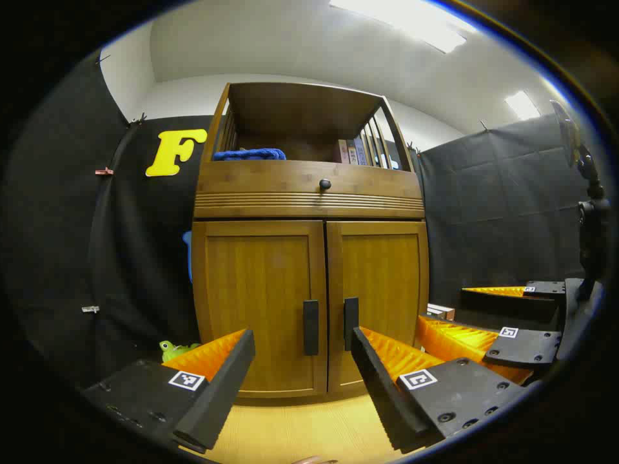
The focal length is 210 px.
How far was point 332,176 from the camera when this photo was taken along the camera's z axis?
48.6 centimetres

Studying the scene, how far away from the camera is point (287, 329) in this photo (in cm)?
40.8

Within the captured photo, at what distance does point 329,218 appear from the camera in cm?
46.9

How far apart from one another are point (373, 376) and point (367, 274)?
1.284ft

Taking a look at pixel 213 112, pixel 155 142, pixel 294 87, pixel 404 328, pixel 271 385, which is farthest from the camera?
pixel 213 112

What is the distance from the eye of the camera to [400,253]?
1.581ft

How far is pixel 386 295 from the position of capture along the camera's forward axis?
46.0 centimetres

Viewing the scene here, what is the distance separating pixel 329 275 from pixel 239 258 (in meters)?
0.198

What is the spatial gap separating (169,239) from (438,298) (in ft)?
5.308

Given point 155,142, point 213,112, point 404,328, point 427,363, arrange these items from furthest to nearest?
point 213,112 > point 155,142 > point 404,328 > point 427,363

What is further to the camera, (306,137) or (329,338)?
(306,137)

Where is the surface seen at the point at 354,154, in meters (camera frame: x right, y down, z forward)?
(0.199, -0.377, 0.820)

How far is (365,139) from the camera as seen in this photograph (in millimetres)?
871

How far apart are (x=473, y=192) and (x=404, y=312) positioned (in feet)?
3.654

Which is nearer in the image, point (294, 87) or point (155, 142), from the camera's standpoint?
point (294, 87)

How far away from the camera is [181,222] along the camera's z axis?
788mm

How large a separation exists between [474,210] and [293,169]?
1.216 metres

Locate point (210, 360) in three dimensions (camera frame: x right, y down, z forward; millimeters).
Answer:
(-56, 85, 87)

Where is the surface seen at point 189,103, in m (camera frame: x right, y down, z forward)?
(-0.782, -0.990, 0.947)

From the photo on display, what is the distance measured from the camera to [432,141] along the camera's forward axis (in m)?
1.971

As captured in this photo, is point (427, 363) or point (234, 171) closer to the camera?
point (427, 363)

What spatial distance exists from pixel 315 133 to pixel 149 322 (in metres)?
1.316

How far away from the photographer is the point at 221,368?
0.081 m
